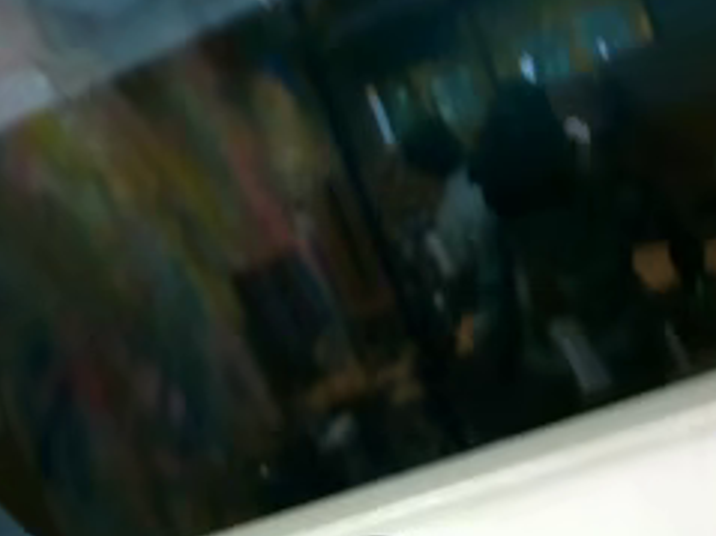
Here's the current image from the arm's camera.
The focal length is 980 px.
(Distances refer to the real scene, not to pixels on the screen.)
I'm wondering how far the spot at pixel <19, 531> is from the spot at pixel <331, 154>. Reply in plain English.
My estimate is 50.3 centimeters.

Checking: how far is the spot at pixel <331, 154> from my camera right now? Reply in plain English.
The depth is 94.7 centimeters.

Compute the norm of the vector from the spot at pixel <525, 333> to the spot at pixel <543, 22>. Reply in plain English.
28.7 centimeters or so.

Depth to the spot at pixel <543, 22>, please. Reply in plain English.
Looks like 90.8 centimeters.

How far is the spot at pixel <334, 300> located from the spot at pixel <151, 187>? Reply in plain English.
About 21.5 centimeters apart.

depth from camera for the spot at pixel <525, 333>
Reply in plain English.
The spot at pixel <525, 333> sits about 93.6 centimeters away.

